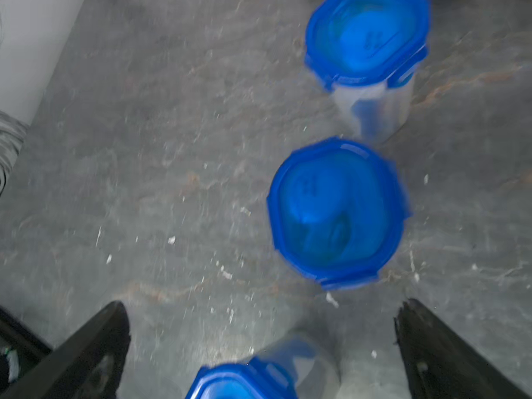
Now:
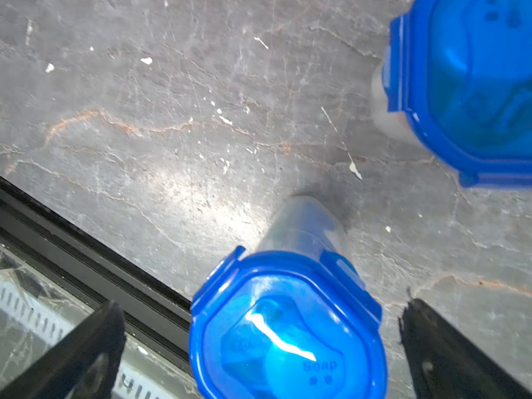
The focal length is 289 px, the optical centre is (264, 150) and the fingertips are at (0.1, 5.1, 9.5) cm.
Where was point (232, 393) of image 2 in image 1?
out of view
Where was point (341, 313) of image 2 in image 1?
out of view
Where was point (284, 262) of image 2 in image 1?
[228, 367]
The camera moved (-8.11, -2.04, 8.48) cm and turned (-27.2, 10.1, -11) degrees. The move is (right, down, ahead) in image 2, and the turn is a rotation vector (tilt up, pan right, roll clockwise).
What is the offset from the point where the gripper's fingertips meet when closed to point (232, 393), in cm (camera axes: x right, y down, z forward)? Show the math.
In image 1: out of view, so can't triangulate
Depth by eye ~ 12.6 cm
Right of the camera ~ -1.4 cm
Down from the camera ~ 9.9 cm
From the fingertips = (right, down, depth) - fingertips = (-1.4, 9.9, 12.6) - (0.1, 5.1, 9.5) = (-1.5, 4.8, 3.1) cm
Would the fingertips close on that exact spot? no
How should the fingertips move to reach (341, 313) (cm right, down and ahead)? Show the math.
In image 1: out of view, so can't triangulate
Depth by eye ~ 11.4 cm
Right of the camera ~ 3.1 cm
Down from the camera ~ 6.0 cm
From the fingertips = (right, down, depth) - fingertips = (3.1, 6.0, 11.4) - (0.1, 5.1, 9.5) = (3.0, 0.9, 1.9) cm
Would the fingertips close on that exact spot? maybe
